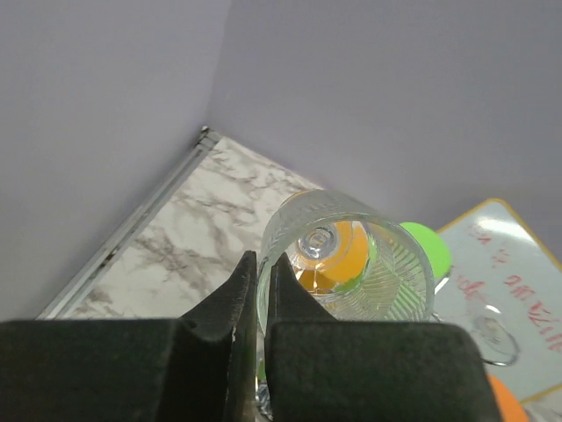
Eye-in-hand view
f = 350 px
Between point <90, 173> and point <468, 132>, the nearer to the camera turns out to be point <90, 173>.
Along the camera's viewing axis, point <117, 202> is 24 inches out.
Between point <41, 174> and point <474, 205>, the greater distance from the camera belongs to point <474, 205>.
Measured in 3D, the distance from point <90, 173> to point <117, 202> is 5 inches.
Along the camera's viewing axis, point <215, 262> is 26 inches out.
Measured point to point, point <380, 95> and point <474, 205> are 13 inches apart.
